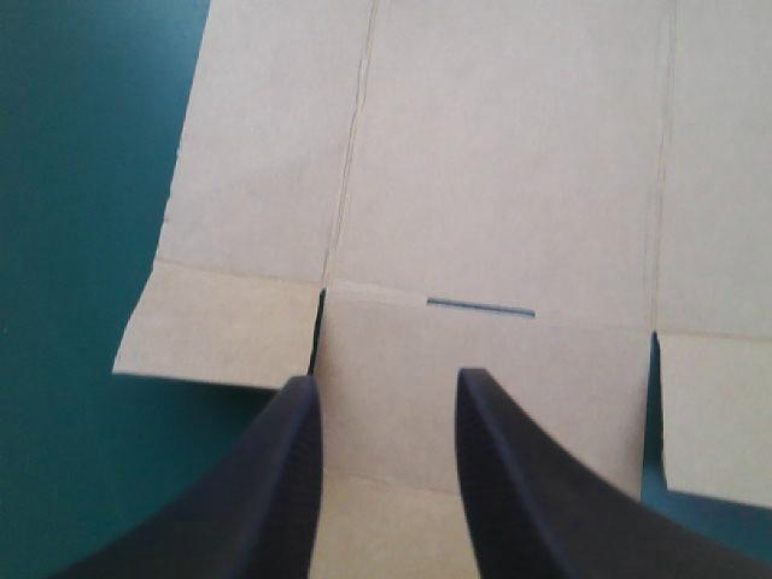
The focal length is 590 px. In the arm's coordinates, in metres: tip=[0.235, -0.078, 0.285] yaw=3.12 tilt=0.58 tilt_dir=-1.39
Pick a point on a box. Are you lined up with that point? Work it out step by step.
Box: at (507, 181)
Where the gripper would land: (439, 394)
Error right in the picture ≈ 0.044 m
Error up in the picture ≈ 0.118 m
Picture right, in the arm's axes = (cos(yaw), sin(yaw)) = (cos(3.12), sin(3.12)) = (-1.000, 0.022)
Picture up, in the arm's axes = (-sin(yaw), cos(yaw)) = (-0.022, -1.000)
Move = error right · picture right + error up · picture up = 0.044 · (-1.000, 0.022) + 0.118 · (-0.022, -1.000) = (-0.047, -0.117) m
Goal = tip + move = (0.235, -0.078) + (-0.047, -0.117) = (0.188, -0.195) m
Distance to move = √((-0.047)² + (-0.117)²) = 0.126 m
Lined up (within 0.02 m)? 0.126 ≥ 0.02, so no
